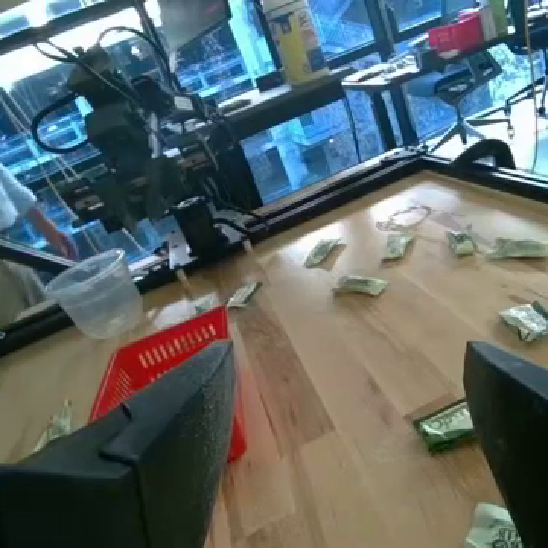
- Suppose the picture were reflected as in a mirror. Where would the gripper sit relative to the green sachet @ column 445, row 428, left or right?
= right
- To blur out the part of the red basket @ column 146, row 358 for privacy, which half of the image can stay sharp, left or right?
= right
